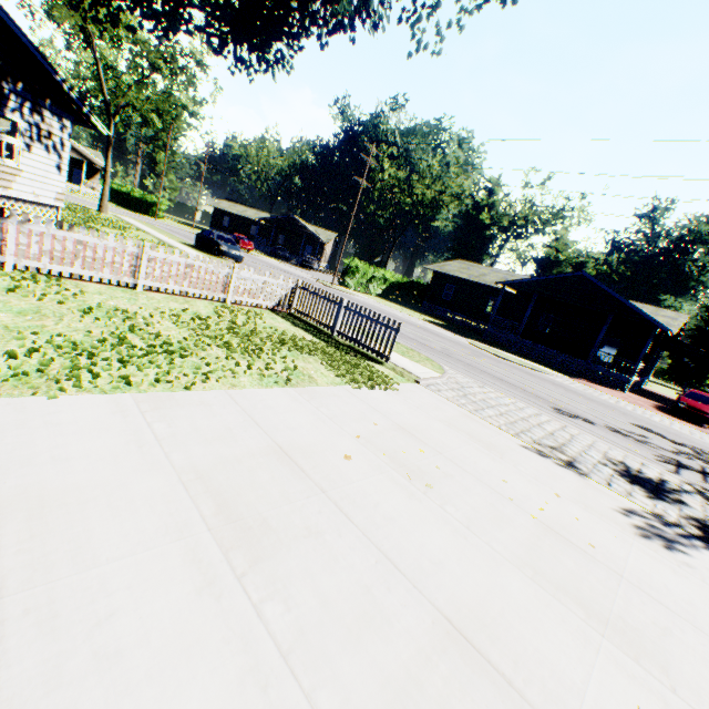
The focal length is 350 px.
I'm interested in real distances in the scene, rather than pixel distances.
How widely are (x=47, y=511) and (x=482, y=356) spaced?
18325 mm

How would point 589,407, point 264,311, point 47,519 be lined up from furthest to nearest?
point 589,407, point 264,311, point 47,519

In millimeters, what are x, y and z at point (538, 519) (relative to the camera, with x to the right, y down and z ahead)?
(2439, 2175, 4688)

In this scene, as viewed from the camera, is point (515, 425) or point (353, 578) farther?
point (515, 425)

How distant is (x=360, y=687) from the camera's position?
2158mm

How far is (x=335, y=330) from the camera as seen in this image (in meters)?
11.4

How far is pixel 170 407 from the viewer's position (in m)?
4.49

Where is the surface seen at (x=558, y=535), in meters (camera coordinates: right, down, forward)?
(2.57, 2.28, 4.45)

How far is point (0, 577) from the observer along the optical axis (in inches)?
83.4

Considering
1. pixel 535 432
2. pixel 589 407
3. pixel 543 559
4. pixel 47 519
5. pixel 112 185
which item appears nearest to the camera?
pixel 47 519

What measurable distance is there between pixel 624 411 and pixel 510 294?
19264mm

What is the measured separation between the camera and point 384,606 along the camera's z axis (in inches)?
108

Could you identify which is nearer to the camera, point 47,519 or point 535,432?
point 47,519

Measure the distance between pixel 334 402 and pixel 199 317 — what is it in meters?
4.42

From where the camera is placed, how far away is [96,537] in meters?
2.54

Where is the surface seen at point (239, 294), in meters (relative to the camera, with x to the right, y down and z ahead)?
(-3.73, -1.96, 11.53)

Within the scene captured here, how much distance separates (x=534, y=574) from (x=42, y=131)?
19.5m

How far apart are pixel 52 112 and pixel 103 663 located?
18524mm

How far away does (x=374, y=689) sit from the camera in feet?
7.12

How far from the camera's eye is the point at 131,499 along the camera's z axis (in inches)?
116

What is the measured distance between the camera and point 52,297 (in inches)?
274

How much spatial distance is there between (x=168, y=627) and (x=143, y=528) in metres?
0.83

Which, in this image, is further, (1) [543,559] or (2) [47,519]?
(1) [543,559]
